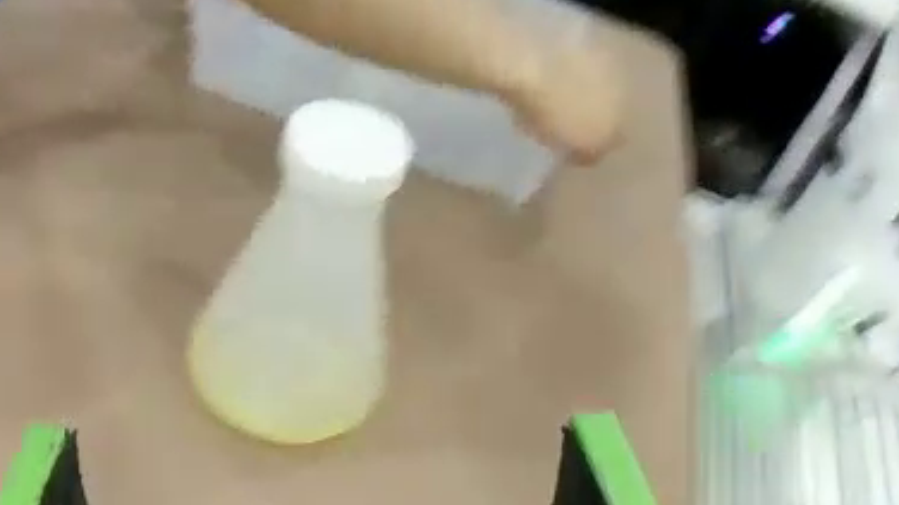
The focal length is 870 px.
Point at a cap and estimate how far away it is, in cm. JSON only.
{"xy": [352, 147], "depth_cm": 35.1}
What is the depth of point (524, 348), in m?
0.518
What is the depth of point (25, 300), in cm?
46.4
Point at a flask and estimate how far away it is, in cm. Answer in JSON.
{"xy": [288, 345], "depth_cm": 39.4}
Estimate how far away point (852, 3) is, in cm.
155.2
